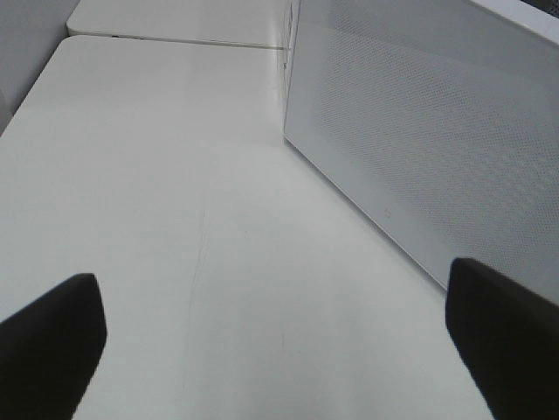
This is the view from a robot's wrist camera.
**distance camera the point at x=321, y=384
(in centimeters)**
36.2 centimeters

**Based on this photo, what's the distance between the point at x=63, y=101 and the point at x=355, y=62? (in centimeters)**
40.5 centimeters

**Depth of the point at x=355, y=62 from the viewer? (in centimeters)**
40.6 centimeters

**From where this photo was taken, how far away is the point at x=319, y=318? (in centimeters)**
40.1 centimeters

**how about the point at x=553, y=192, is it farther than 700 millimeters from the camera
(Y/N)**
N

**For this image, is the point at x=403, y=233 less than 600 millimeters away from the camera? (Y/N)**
Y

